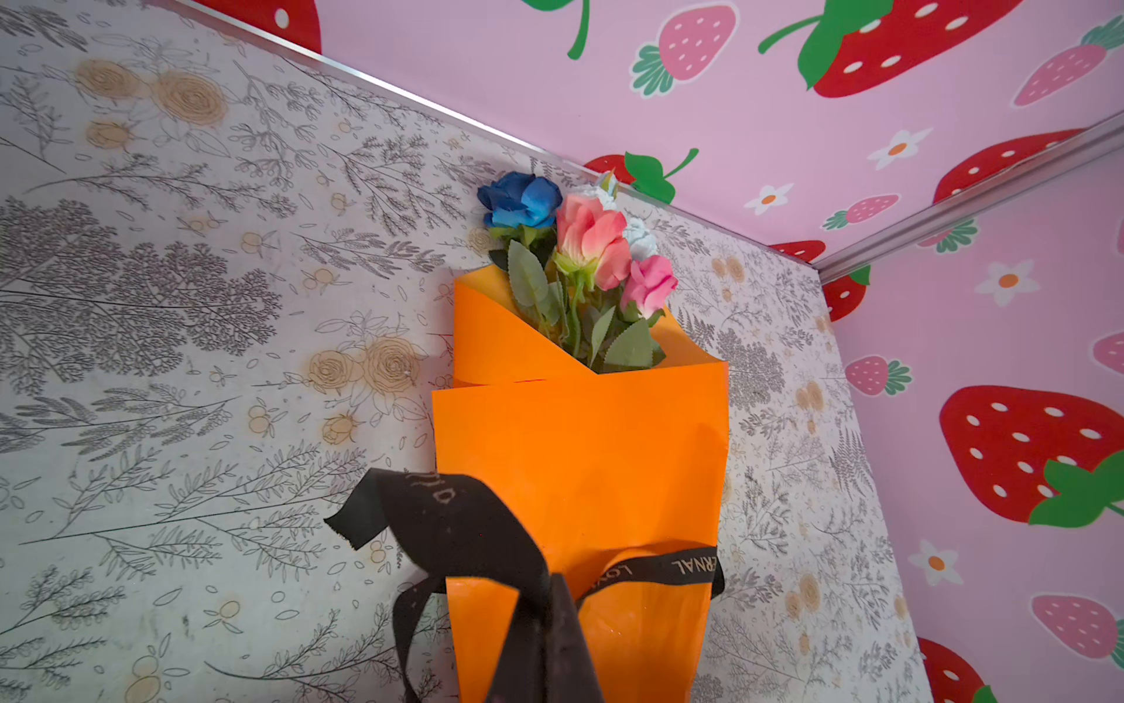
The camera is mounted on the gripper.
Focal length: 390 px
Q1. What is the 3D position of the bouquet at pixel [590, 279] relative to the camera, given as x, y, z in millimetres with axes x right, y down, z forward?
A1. (40, -76, 361)

